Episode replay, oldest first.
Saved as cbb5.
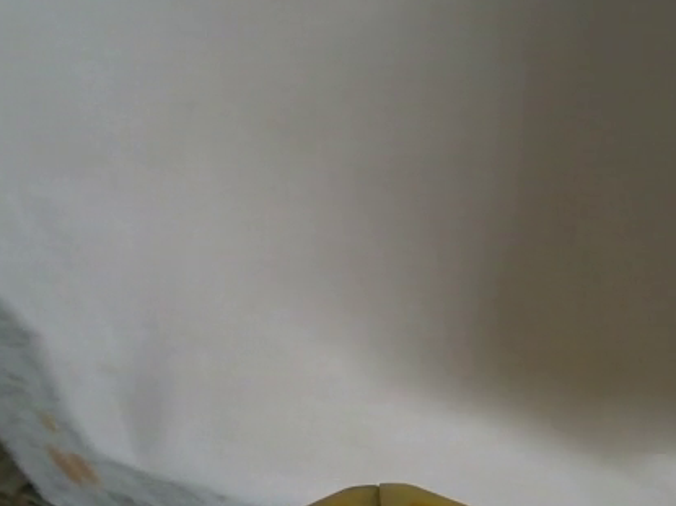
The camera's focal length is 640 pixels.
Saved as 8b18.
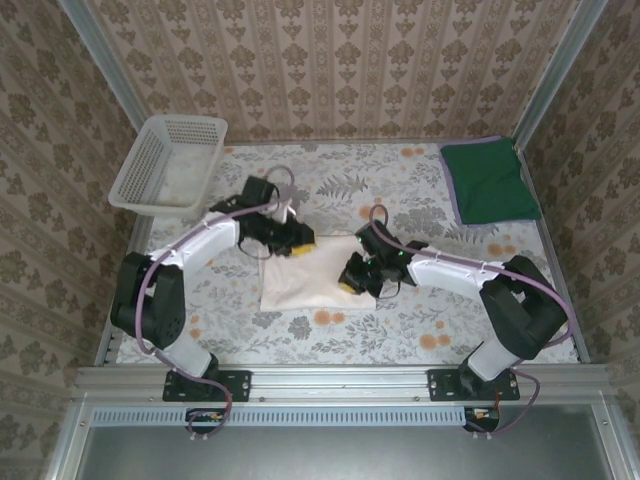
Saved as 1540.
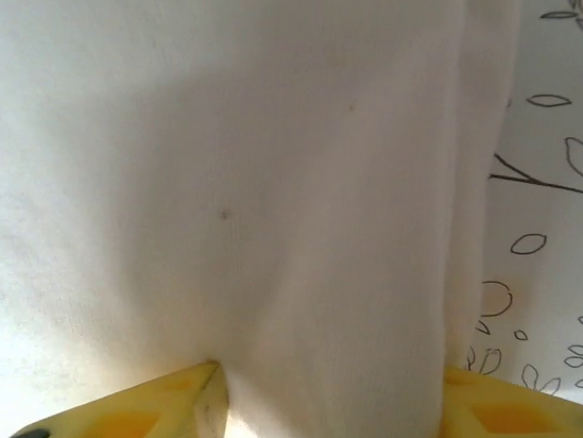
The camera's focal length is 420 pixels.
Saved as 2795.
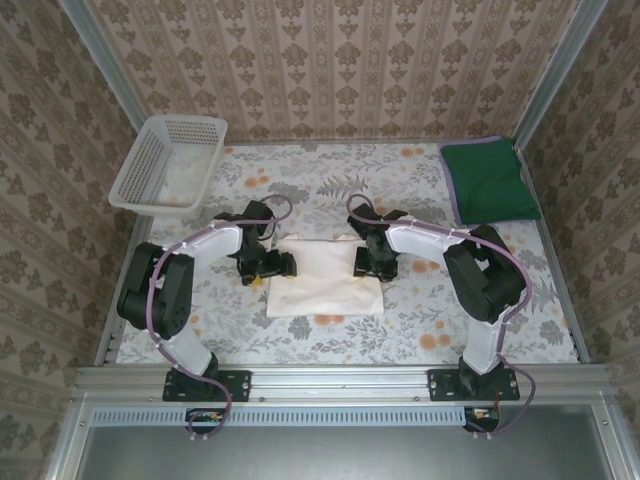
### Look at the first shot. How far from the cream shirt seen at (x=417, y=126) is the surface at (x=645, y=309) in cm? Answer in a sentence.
Going straight from the surface at (x=645, y=309) to the cream shirt seen at (x=417, y=126) covers 5.1 cm.

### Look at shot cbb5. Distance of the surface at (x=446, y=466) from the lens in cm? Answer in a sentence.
The camera depth at the surface at (x=446, y=466) is 16.2 cm.

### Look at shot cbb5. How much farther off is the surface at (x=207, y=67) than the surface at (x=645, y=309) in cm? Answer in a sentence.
The surface at (x=207, y=67) is more remote from the camera than the surface at (x=645, y=309) by 3.9 cm.

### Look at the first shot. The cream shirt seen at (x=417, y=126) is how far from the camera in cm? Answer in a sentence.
Looking through the camera, the cream shirt seen at (x=417, y=126) is about 11.5 cm away.

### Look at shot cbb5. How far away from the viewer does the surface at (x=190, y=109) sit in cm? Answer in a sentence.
The camera's distance to the surface at (x=190, y=109) comes out to 15.3 cm.

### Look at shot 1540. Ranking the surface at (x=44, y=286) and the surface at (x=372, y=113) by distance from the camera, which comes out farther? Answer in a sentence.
Comparing the surface at (x=372, y=113) and the surface at (x=44, y=286), the more distant object is the surface at (x=44, y=286).

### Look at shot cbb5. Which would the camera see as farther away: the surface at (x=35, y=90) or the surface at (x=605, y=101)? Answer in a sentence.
Seen from the camera, of the surface at (x=35, y=90) and the surface at (x=605, y=101) the further one is the surface at (x=35, y=90).

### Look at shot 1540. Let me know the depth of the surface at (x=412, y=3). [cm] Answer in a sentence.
The surface at (x=412, y=3) sits 6.1 cm from the camera.

